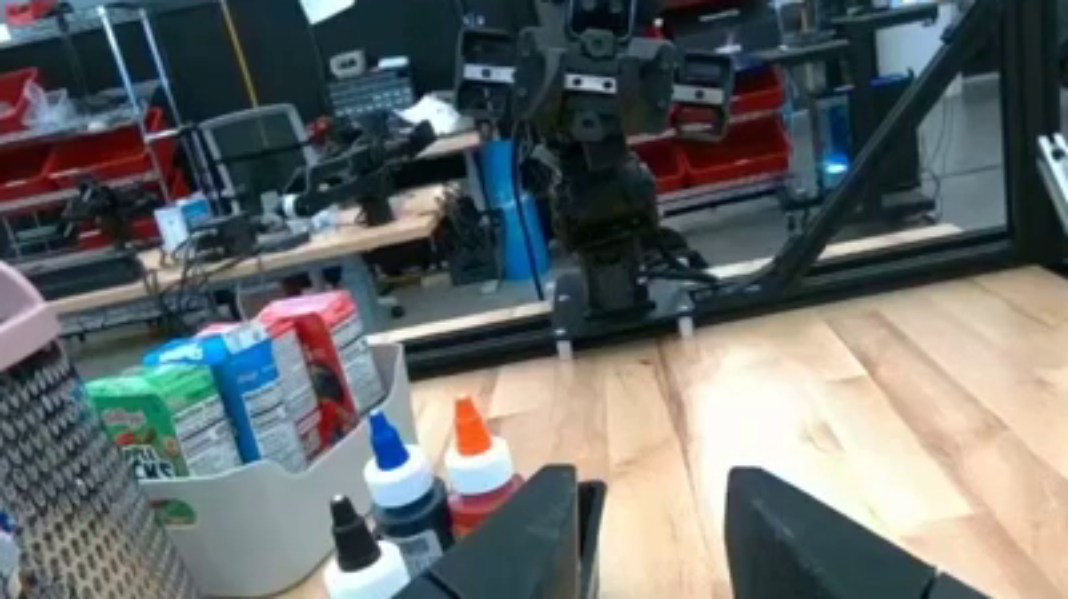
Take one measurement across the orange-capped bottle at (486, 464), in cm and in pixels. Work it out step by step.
Real size ≈ 2.8 cm
Edges: (446, 468), (512, 463)
Apparent size = √((512 − 446)² + (468 − 463)²) = 66 px
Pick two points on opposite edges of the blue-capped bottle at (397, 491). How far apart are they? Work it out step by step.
Real size ≈ 2.8 cm
Edges: (376, 506), (431, 468)
Apparent size = √((431 − 376)² + (506 − 468)²) = 67 px
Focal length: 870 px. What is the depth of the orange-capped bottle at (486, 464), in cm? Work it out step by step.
Distance = focal length × real size ÷ apparent size = 870 × 2.8 ÷ 66 = 36.9 cm
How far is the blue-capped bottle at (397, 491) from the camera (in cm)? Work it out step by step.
Distance = focal length × real size ÷ apparent size = 870 × 2.8 ÷ 67 = 36.4 cm
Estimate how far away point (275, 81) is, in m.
4.656
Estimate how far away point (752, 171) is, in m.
4.750
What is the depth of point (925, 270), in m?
0.752
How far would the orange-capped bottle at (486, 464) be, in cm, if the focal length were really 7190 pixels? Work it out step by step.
Distance = focal length × real size ÷ apparent size = 7190 × 2.8 ÷ 66 = 305.0 cm
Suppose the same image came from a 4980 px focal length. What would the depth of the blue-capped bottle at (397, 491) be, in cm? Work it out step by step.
Distance = focal length × real size ÷ apparent size = 4980 × 2.8 ÷ 67 = 208.1 cm
